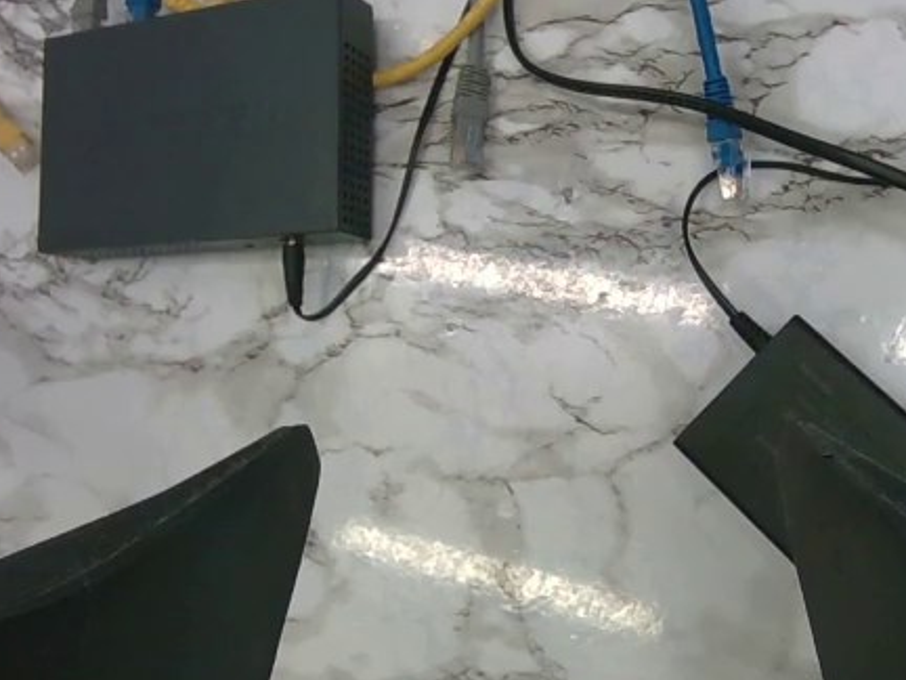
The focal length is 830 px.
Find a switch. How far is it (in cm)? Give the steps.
Pixel: (204, 118)
Edges: (199, 11), (214, 246)
Size in pixels = √((214 − 199)² + (246 − 11)²) = 235 px
Real size ≈ 10.1 cm
Distance from the camera = focal length × real size ÷ size in pixels = 830 × 10.1 ÷ 235 = 35.7 cm
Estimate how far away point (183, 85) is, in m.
0.345
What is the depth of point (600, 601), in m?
0.305
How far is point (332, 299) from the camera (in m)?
0.348
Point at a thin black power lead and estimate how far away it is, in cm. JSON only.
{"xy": [294, 267], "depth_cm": 33.4}
